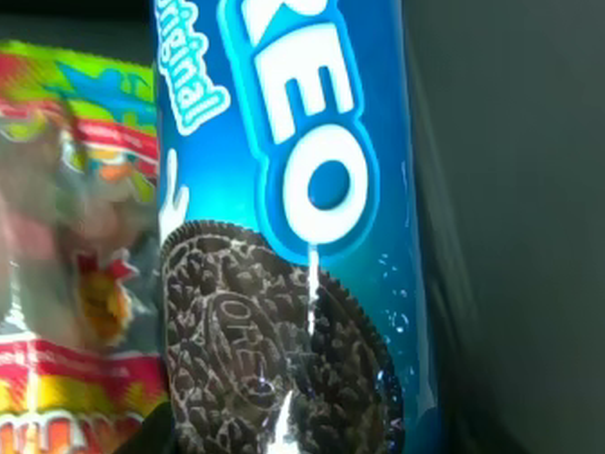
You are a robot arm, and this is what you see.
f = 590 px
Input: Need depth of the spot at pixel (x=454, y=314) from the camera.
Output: 15.0 centimeters.
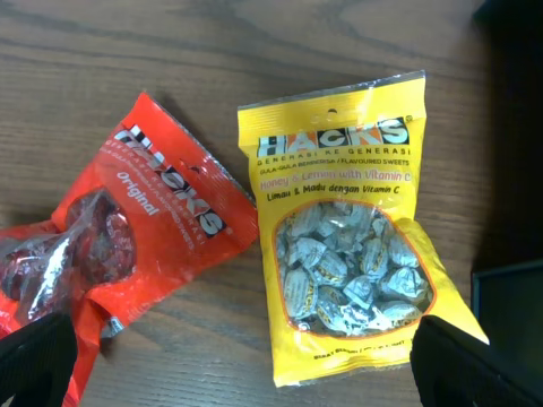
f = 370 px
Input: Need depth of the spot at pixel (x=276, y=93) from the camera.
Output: 26.5 centimeters.
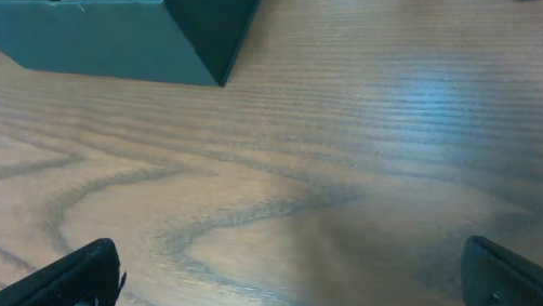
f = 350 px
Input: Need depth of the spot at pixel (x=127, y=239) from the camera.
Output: 21.6 centimeters.
